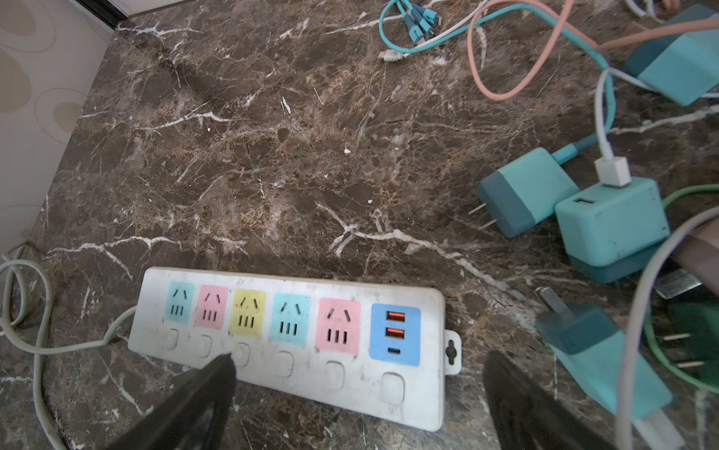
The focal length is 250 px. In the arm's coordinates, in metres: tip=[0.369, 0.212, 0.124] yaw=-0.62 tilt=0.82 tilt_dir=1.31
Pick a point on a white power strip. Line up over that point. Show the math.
White power strip: at (296, 338)
Going straight down, the gripper lands at: (399, 337)
Error right in the picture ≈ -0.079 m
Error up in the picture ≈ -0.003 m
Picture right, in the arm's axes = (cos(yaw), sin(yaw)) = (cos(-0.62), sin(-0.62)) = (0.814, -0.581)
Picture up, in the arm's axes = (-sin(yaw), cos(yaw)) = (0.581, 0.814)
Move = error right × picture right + error up × picture up = -0.079 × (0.814, -0.581) + (-0.003) × (0.581, 0.814) = (-0.066, 0.043) m
New position = tip + move = (0.369, 0.212) + (-0.066, 0.043) = (0.303, 0.255) m
Length of the move = √((-0.066)² + 0.043²) = 0.079 m
Lined up already (within 0.02 m)? 0.079 ≥ 0.02, so no
